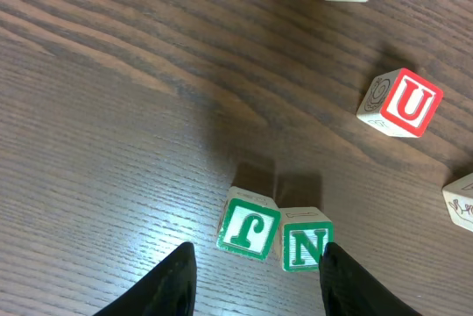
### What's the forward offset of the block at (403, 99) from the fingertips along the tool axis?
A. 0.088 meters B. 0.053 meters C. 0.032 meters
A

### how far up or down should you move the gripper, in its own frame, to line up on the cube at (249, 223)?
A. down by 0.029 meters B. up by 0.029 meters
A

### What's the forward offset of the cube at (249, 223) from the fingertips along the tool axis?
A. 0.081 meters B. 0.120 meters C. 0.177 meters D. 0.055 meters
D

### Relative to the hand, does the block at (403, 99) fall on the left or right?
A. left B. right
B

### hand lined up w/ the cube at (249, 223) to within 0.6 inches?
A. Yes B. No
B

